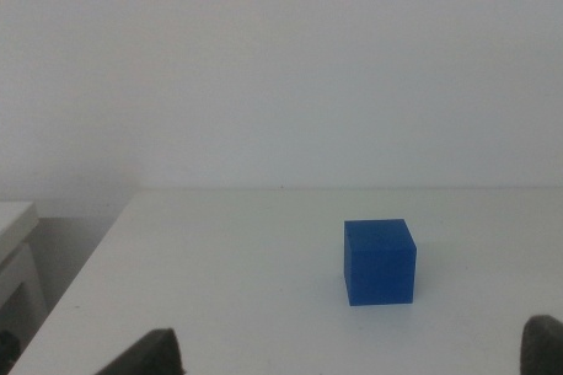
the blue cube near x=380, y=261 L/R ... Right
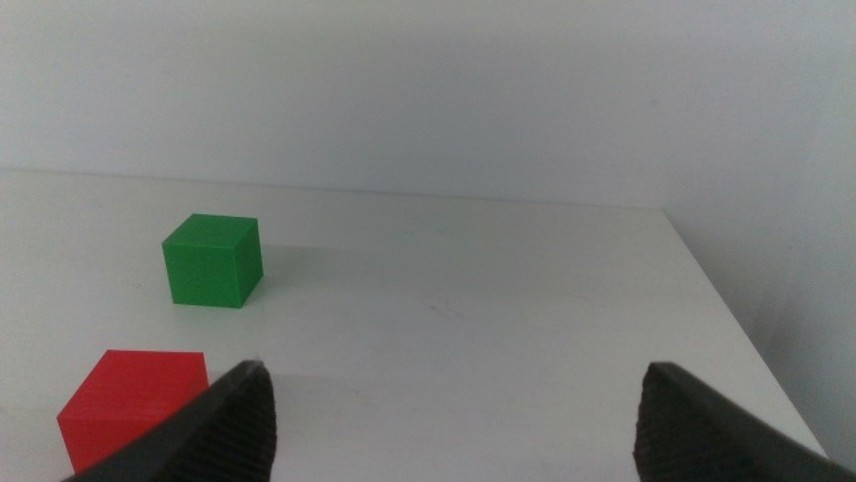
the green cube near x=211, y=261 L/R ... Left
